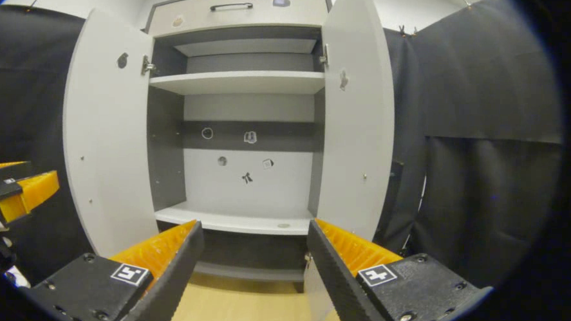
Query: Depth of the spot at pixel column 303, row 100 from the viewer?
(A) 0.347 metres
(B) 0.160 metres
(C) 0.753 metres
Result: (C)
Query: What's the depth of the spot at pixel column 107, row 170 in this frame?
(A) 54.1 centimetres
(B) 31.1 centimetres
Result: (B)
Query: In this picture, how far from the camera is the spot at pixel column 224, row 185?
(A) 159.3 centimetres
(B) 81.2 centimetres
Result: (B)
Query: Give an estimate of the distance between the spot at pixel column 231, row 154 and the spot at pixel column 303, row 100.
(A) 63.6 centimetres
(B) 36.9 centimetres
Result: (B)
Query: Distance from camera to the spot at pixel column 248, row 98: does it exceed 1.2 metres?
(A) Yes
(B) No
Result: (B)
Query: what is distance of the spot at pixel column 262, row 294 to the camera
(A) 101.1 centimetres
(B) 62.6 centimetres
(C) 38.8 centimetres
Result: (B)
